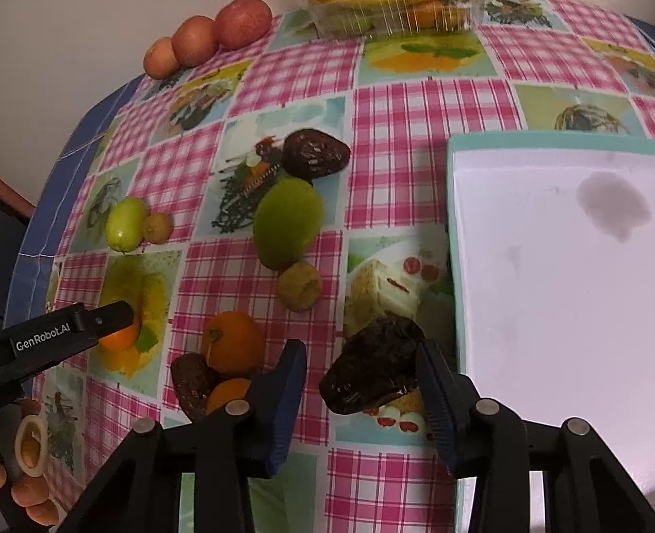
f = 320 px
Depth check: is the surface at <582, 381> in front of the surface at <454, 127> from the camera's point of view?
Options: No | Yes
Yes
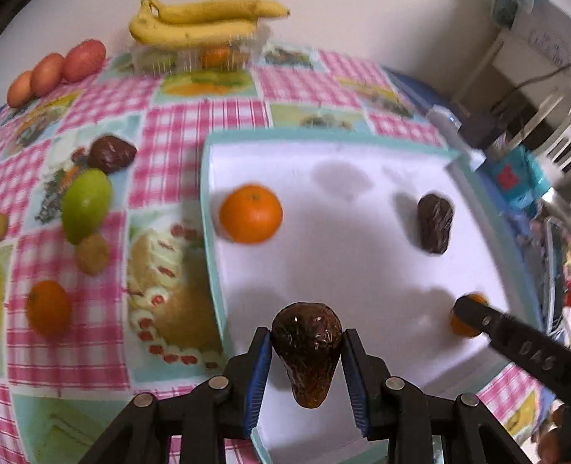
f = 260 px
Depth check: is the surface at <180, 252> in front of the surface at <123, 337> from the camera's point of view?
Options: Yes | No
No
